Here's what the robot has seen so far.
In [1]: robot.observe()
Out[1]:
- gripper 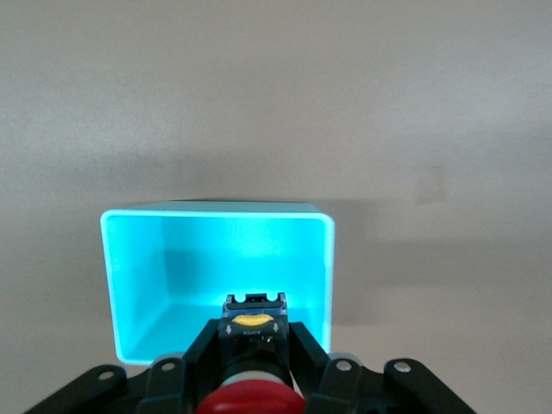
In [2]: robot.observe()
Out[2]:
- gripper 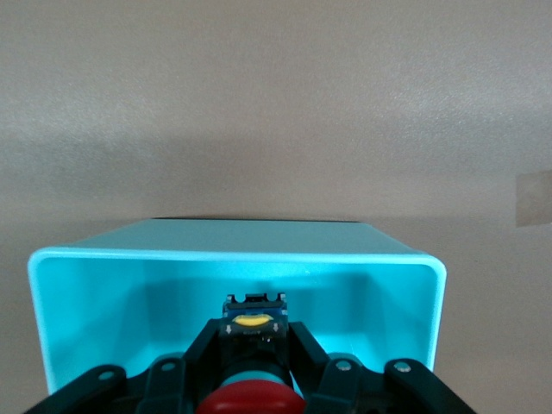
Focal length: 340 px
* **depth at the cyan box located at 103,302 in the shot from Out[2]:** 6 inches
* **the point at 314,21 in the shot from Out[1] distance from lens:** 9 inches
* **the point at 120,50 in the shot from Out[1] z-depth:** 10 inches
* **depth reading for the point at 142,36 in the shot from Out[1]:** 10 inches
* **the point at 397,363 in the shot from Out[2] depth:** 4 inches
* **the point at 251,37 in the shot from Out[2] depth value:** 6 inches
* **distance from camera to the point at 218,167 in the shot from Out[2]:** 7 inches
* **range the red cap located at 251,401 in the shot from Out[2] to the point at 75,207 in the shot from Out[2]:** 6 inches
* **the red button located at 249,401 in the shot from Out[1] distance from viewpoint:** 4 inches
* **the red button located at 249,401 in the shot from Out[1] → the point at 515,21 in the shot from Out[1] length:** 11 inches
